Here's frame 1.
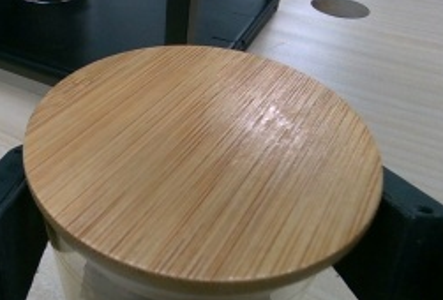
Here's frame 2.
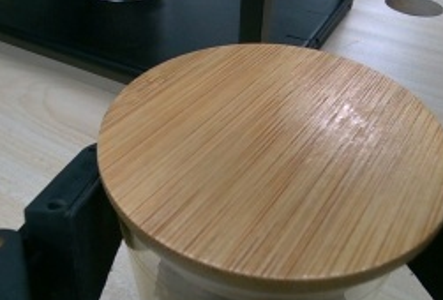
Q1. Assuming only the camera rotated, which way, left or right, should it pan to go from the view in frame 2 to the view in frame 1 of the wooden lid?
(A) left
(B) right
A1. B

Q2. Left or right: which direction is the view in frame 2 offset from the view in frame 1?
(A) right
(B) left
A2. B

